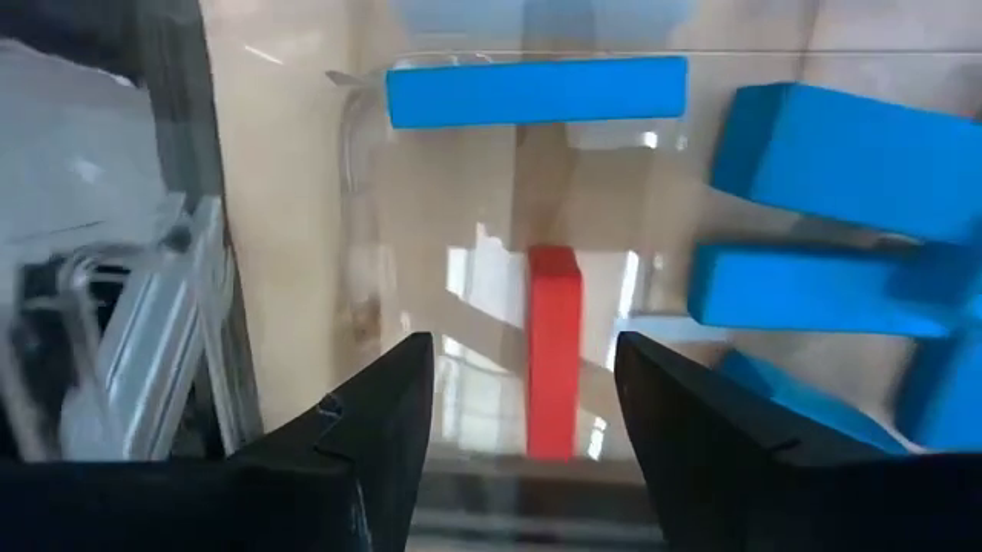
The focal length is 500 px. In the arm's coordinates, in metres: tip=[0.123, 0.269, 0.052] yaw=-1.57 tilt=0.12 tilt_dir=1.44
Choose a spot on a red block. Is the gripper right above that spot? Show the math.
Red block: at (554, 270)
Spot straight below the gripper: (541, 303)
Offset right in the image ≈ 0.003 m
Offset up in the image ≈ 0.008 m
Image right, in the arm's axes = (cos(yaw), sin(yaw)) = (cos(-1.57), sin(-1.57)) = (0.001, -1.000)
Image up, in the arm's axes = (-sin(yaw), cos(yaw)) = (1.000, 0.001)
Move = offset right × image right + offset up × image up = 0.003 × (0.001, -1.000) + 0.008 × (1.000, 0.001) = (0.008, -0.003) m
New position = tip + move = (0.123, 0.269) + (0.008, -0.003) = (0.131, 0.266) m
Length of the move = √(0.008² + (-0.003)²) = 0.009 m
Lined up (within 0.02 m)? 0.009 < 0.02, so yes
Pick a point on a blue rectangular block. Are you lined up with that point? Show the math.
Blue rectangular block: at (939, 405)
Spot straight below the gripper: (541, 303)
Offset right in the image ≈ 0.130 m
Offset up in the image ≈ -0.039 m
Image right, in the arm's axes = (cos(yaw), sin(yaw)) = (cos(-1.57), sin(-1.57)) = (0.001, -1.000)
Image up, in the arm's axes = (-sin(yaw), cos(yaw)) = (1.000, 0.001)
Move = offset right × image right + offset up × image up = 0.130 × (0.001, -1.000) + (-0.039) × (1.000, 0.001) = (-0.039, -0.130) m
New position = tip + move = (0.123, 0.269) + (-0.039, -0.130) = (0.084, 0.139) m
Length of the move = √((-0.039)² + (-0.130)²) = 0.136 m
Lined up (within 0.02 m)? 0.136 ≥ 0.02, so no
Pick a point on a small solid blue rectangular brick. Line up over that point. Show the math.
Small solid blue rectangular brick: at (523, 92)
Spot straight below the gripper: (541, 303)
Offset right in the image ≈ -0.006 m
Offset up in the image ≈ 0.055 m
Image right, in the arm's axes = (cos(yaw), sin(yaw)) = (cos(-1.57), sin(-1.57)) = (0.001, -1.000)
Image up, in the arm's axes = (-sin(yaw), cos(yaw)) = (1.000, 0.001)
Move = offset right × image right + offset up × image up = -0.006 × (0.001, -1.000) + 0.055 × (1.000, 0.001) = (0.055, 0.006) m
New position = tip + move = (0.123, 0.269) + (0.055, 0.006) = (0.178, 0.275) m
Length of the move = √(0.055² + 0.006²) = 0.055 m
Lined up before the move (within 0.02 m)? 0.055 ≥ 0.02, so no
